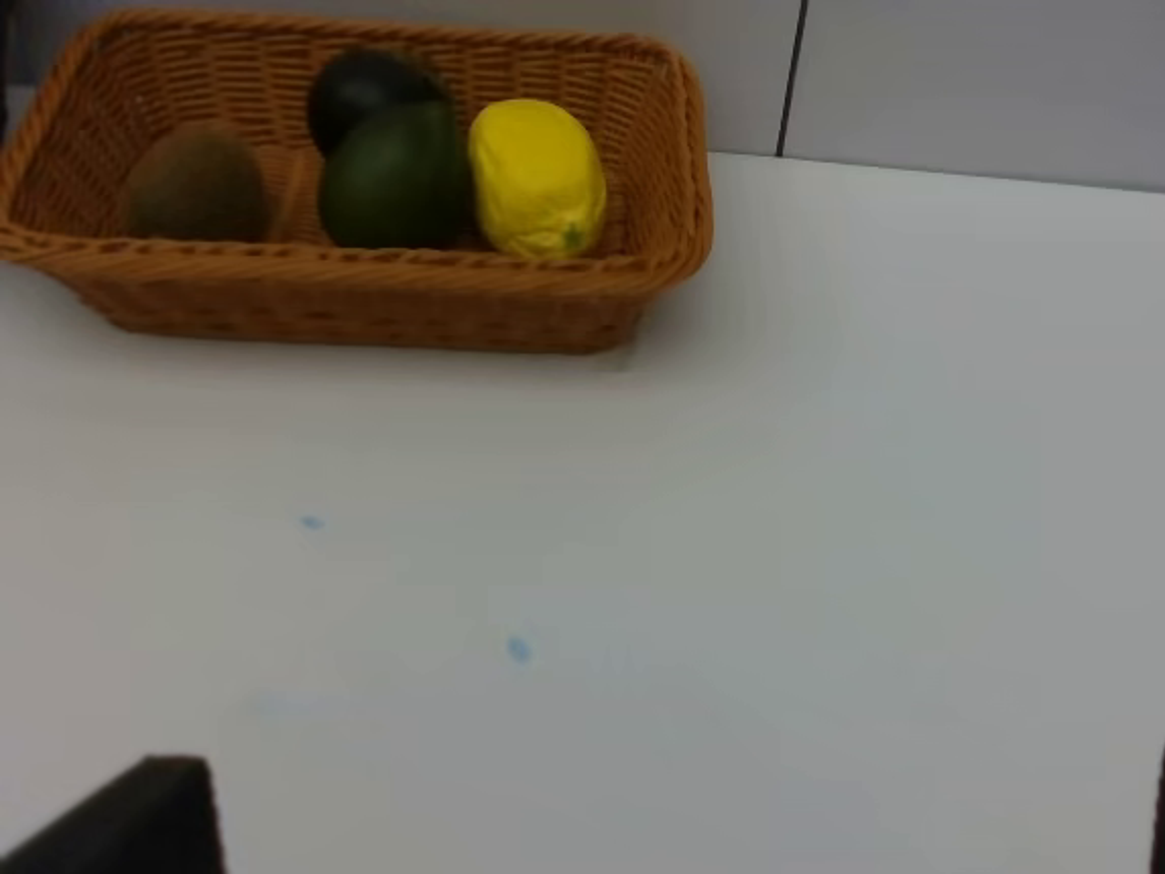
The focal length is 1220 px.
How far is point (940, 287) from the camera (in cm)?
62.3
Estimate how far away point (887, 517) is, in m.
0.51
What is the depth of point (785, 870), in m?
0.40
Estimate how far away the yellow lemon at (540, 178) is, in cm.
56.2
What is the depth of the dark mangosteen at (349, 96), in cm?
57.5
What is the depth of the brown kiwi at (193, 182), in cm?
52.2
